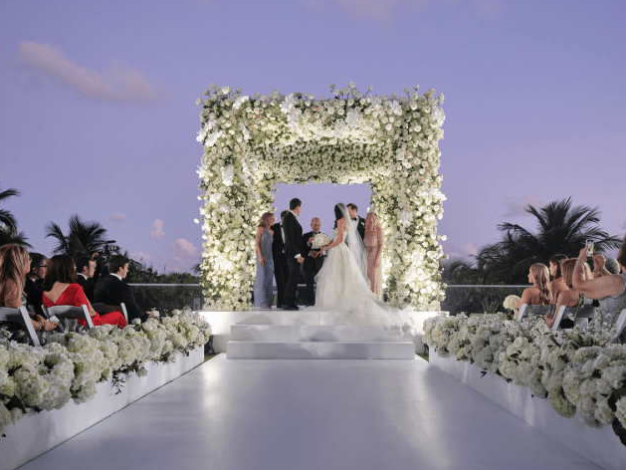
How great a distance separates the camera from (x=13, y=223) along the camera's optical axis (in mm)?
18928

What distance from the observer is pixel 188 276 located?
52.1 ft

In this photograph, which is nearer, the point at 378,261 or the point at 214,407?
the point at 214,407

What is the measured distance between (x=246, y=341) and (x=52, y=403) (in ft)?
17.9

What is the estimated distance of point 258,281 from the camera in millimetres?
9272

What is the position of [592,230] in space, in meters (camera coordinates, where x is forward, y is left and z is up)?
(21.09, -10.74, 0.18)

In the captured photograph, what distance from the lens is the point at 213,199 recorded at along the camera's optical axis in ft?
28.5

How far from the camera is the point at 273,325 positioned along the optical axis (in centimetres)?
849

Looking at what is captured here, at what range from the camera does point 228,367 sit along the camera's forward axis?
22.6 ft

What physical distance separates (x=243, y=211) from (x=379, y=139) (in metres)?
2.56

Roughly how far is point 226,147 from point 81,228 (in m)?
13.8

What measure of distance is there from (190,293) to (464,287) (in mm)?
5369

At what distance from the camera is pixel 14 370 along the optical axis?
2782 mm

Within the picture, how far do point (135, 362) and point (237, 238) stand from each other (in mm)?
4367

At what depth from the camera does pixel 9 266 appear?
3725 mm

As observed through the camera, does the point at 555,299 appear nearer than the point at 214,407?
No

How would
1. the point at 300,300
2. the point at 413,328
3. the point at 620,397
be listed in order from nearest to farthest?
the point at 620,397 < the point at 413,328 < the point at 300,300

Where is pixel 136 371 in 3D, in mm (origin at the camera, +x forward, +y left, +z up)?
(4665, 1503, -1166)

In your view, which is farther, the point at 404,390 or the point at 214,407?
the point at 404,390

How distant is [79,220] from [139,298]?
11322 mm

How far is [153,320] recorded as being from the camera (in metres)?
5.44

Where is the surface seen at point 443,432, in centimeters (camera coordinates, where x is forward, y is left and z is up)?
(359, -85, -129)

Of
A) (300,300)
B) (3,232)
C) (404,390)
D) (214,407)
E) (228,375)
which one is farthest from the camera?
(3,232)
